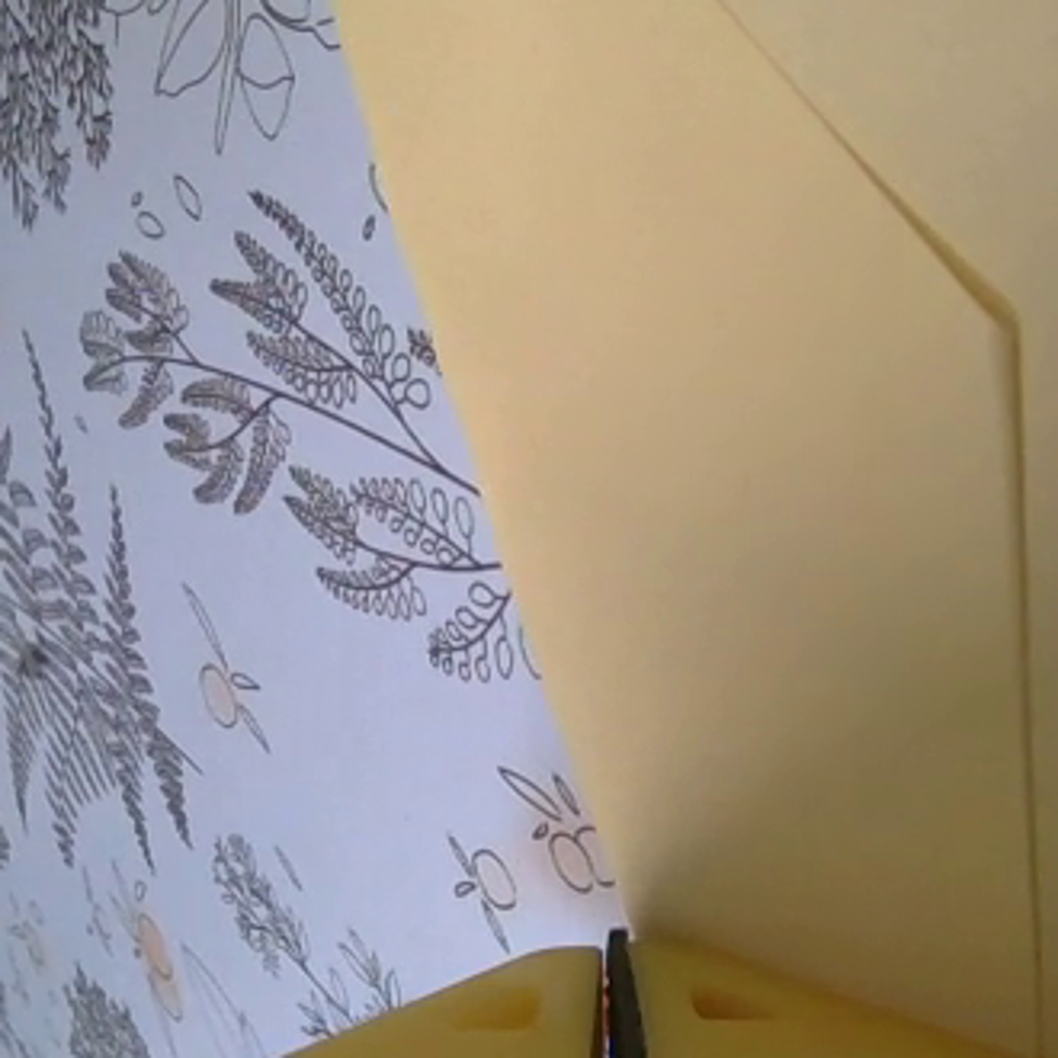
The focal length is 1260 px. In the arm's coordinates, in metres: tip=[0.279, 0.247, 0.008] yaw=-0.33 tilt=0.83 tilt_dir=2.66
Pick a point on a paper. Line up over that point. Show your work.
Paper: pixel (928, 46)
Where the gripper would land: (642, 987)
Error right in the image ≈ 0.021 m
Error up in the image ≈ 0.066 m
Image right, in the arm's axes = (cos(yaw), sin(yaw)) = (cos(-0.33), sin(-0.33)) = (0.946, -0.324)
Image up, in the arm's axes = (-sin(yaw), cos(yaw)) = (0.324, 0.946)
Move = error right * image right + error up * image up = 0.021 * (0.946, -0.324) + 0.066 * (0.324, 0.946) = (0.041, 0.056) m
Goal = tip + move = (0.279, 0.247) + (0.041, 0.056) = (0.320, 0.303) m
Distance to move = sqrt(0.041^2 + 0.056^2) = 0.069 m
Already lined up (within 0.02 m)? 0.069 >= 0.02, so no
